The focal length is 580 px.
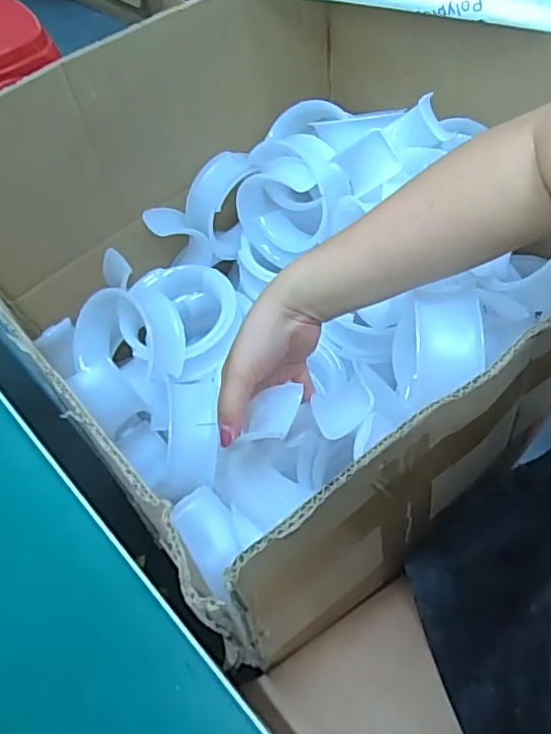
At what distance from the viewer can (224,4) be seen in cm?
59.5

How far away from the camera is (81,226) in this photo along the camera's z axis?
720 mm

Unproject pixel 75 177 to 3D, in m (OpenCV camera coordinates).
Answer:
(-0.232, -0.225, 0.665)

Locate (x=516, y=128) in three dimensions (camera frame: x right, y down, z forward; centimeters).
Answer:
(17.1, -17.1, 37.8)

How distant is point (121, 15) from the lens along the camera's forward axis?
199.7 cm

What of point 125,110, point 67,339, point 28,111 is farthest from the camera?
point 67,339

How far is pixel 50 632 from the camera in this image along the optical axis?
343 millimetres

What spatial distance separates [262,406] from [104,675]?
20.3cm

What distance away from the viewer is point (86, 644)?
338mm

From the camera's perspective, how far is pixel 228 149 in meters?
0.77

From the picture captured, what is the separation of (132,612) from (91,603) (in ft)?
0.08

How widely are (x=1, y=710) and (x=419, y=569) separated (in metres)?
0.28

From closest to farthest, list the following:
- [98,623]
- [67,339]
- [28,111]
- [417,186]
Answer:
1. [98,623]
2. [417,186]
3. [28,111]
4. [67,339]

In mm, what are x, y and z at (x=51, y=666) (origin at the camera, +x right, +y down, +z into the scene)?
(-111, 145, 333)

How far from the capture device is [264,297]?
1.494 feet

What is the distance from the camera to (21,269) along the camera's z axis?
692mm

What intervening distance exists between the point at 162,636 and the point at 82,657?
4.1cm

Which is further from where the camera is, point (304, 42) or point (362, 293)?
point (304, 42)

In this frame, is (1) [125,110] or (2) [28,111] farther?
(1) [125,110]

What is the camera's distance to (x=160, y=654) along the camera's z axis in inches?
12.99

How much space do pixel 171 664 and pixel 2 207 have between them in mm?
493

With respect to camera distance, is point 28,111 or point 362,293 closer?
point 362,293

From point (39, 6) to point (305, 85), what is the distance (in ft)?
7.03
